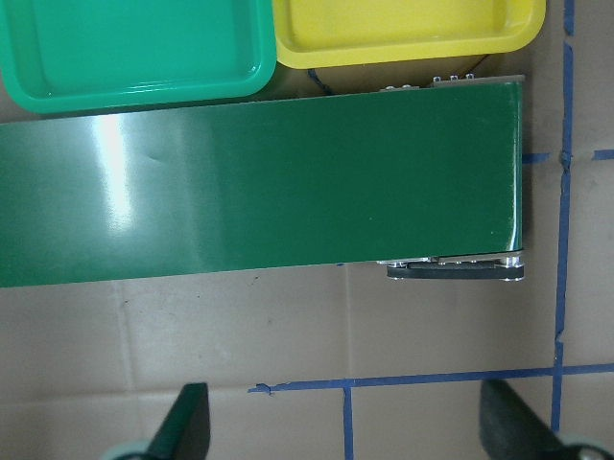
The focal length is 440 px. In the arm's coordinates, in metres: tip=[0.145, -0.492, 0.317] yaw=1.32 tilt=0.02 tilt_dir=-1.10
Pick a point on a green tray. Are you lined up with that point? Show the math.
Green tray: pixel (75, 55)
Where the gripper would land: (327, 264)
Offset right in the image ≈ -0.249 m
Offset up in the image ≈ 0.207 m
Image right, in the arm's axes = (cos(yaw), sin(yaw)) = (cos(1.32), sin(1.32)) = (0.248, 0.969)
Image up, in the arm's axes = (-sin(yaw), cos(yaw)) = (-0.969, 0.248)
Move = offset right × image right + offset up × image up = -0.249 × (0.248, 0.969) + 0.207 × (-0.969, 0.248) = (-0.262, -0.190) m
New position = tip + move = (0.145, -0.492) + (-0.262, -0.190) = (-0.117, -0.682) m
Length of the move = √((-0.262)² + (-0.190)²) = 0.324 m
Lined up (within 0.02 m)? 0.324 ≥ 0.02, so no
